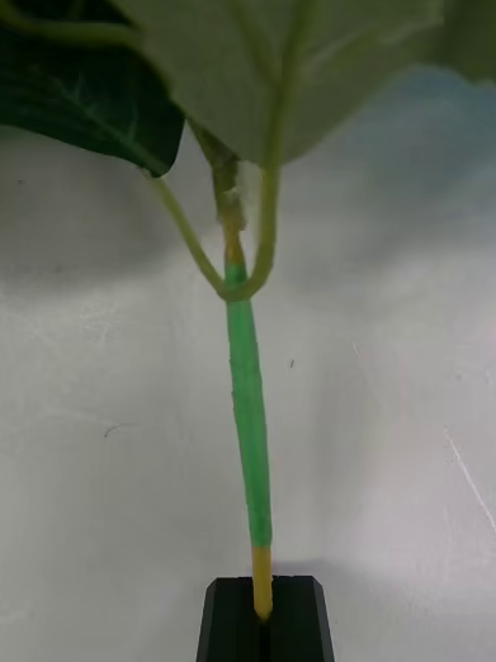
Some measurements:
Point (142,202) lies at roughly 10 centimeters from the camera.
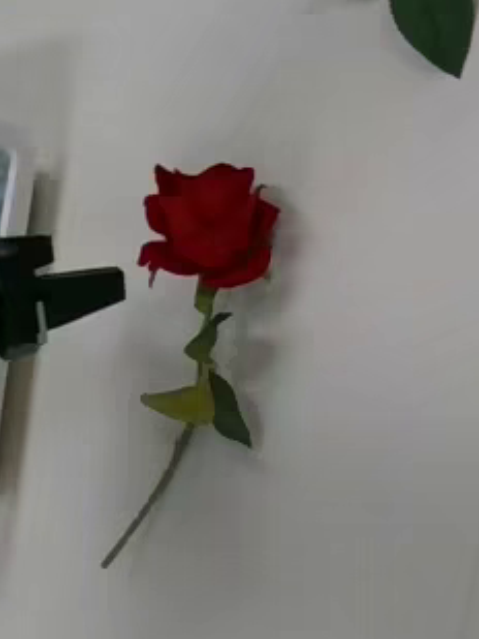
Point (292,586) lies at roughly 49 centimeters from the camera.
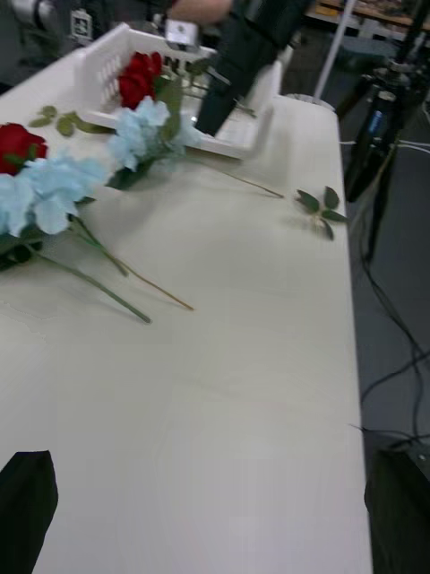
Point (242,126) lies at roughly 78 centimeters from the camera.
